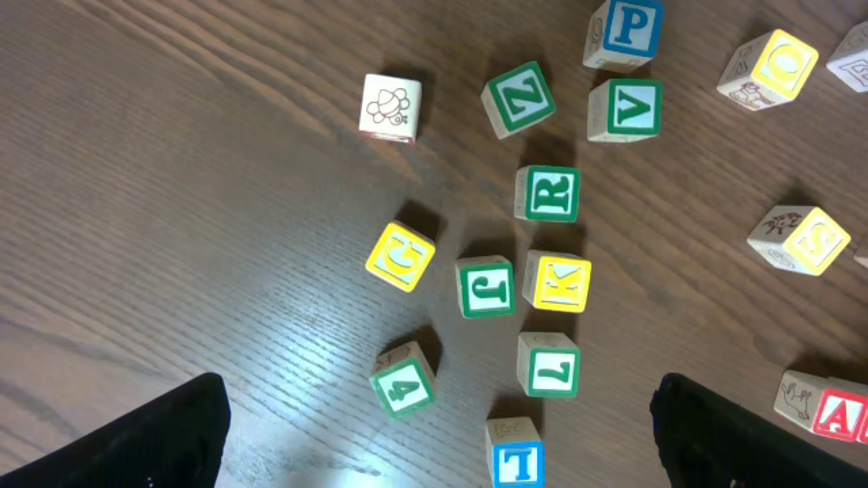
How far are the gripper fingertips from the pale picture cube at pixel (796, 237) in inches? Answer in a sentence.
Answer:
The fingertips are 10.3 inches from the pale picture cube at pixel (796, 237).
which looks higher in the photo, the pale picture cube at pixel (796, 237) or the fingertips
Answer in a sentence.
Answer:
The pale picture cube at pixel (796, 237) is higher in the photo.
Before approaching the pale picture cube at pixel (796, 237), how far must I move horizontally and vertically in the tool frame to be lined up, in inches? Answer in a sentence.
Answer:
The in-plane displacement from the gripper axis to the pale picture cube at pixel (796, 237) amounts to 8.1 inches to the right and 1.3 inches down.
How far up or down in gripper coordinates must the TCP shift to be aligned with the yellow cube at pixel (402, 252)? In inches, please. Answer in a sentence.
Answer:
The up/down offset of the yellow cube at pixel (402, 252) from the tool axis, in the gripper's own frame, is 1.6 inches down.
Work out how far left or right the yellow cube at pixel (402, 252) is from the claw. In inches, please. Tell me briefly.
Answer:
0.7 inches to the left.
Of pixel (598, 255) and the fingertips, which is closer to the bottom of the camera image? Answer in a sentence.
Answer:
The fingertips are nearer the bottom of the camera image than pixel (598, 255).
